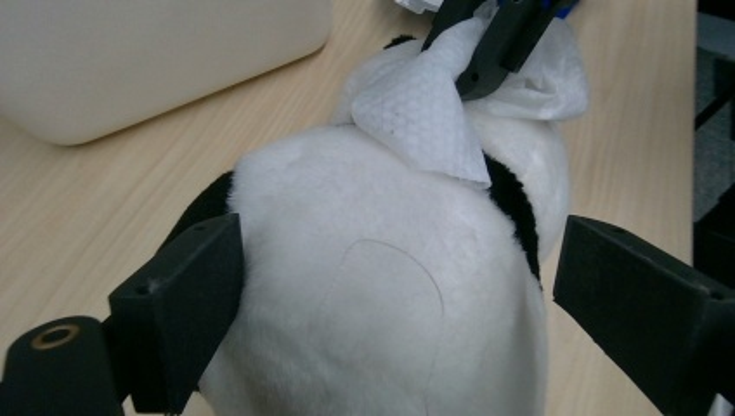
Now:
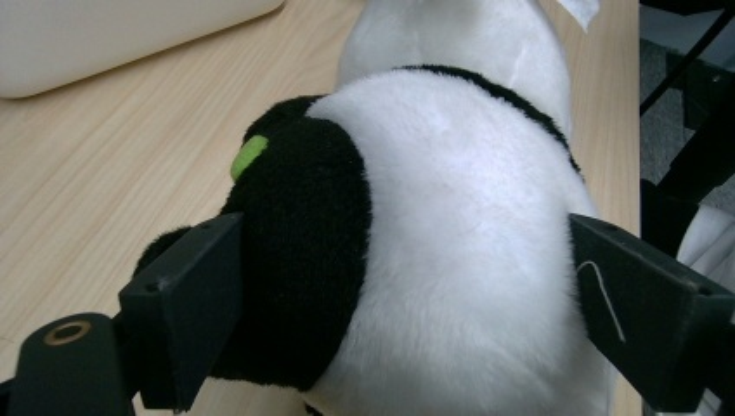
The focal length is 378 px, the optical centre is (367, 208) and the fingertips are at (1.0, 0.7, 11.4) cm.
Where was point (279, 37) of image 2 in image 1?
[320, 79]
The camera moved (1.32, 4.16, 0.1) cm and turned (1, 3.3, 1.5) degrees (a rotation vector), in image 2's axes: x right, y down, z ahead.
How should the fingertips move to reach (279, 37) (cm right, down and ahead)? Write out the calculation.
Match in image 1: (320, 79)
Lens distortion: small
With the camera's turn undone = (320, 79) rotated by (-1, -3.3, -1.5) degrees = (295, 87)
Parallax in y = 87 - 37 = 50 px
Pixels from centre = 87 - 208 = -121 px
Depth = (focal length · move down - pixels from centre · move ahead) / parallax = (378 · 4.16 - (-121) · 0.1) / 50 = (1572.48 - (-12.1)) / 50 = 1584.58 / 50 = 31.7 cm
Right of the camera = (x - centre x) · depth / focal length = (279 - 367) · 31.7 / 378 = -7.4 cm
Down from the camera = (y - centre y) · depth / focal length = (37 - 208) · 31.7 / 378 = -14.3 cm
From the fingertips = (right, down, depth) - fingertips = (-7.4, -14.3, 31.7) - (1.0, 0.7, 11.4) = (-8.4, -15.0, 20.3) cm
If I closed now, would that point be between the fingertips? no
